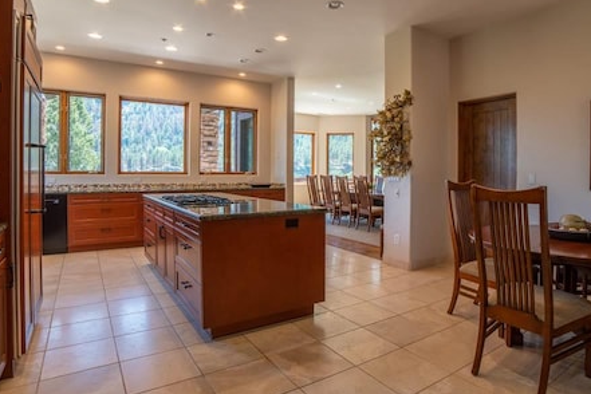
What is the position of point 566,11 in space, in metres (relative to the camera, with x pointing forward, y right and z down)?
(3.47, 2.73, -1.87)

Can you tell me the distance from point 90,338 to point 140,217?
315 centimetres

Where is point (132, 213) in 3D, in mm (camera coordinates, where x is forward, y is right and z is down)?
(5742, -2363, 219)

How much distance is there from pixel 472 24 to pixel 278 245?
345cm

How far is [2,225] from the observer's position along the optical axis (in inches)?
80.7

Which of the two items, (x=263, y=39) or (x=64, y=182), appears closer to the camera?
(x=263, y=39)

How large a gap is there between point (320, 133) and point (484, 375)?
1004cm

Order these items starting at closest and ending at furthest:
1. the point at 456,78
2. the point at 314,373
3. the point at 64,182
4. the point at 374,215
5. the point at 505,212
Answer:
1. the point at 505,212
2. the point at 314,373
3. the point at 456,78
4. the point at 64,182
5. the point at 374,215

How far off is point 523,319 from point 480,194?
713mm

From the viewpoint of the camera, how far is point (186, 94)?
6479mm

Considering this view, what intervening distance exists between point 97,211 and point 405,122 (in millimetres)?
4370

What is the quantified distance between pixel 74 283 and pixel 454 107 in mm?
4796

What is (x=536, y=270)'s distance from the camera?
2.68 metres

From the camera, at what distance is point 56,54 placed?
558 cm

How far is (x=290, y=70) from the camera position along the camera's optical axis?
21.0ft

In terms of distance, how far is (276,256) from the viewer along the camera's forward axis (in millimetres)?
2898

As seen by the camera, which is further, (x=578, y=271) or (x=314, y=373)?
(x=578, y=271)

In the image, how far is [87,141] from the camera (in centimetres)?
592

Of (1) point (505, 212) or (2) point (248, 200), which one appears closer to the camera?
(1) point (505, 212)

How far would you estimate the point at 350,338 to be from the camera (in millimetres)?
2714

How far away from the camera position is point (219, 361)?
8.11 ft

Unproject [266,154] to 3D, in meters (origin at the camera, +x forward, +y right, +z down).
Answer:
(7.29, -0.55, -0.84)

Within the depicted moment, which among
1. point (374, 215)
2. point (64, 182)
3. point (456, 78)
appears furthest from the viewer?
point (374, 215)
